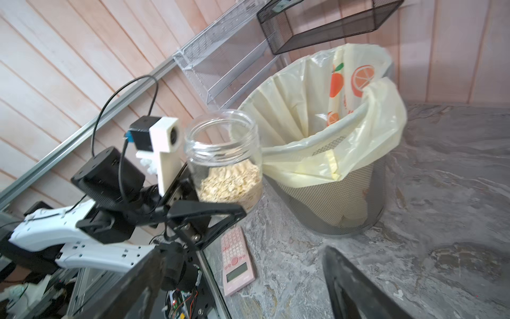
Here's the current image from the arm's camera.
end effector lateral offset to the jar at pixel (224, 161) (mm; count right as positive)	-22
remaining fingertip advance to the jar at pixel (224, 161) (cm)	9.6
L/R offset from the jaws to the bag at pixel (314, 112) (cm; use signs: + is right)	16.1
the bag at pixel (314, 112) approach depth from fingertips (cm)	35.9
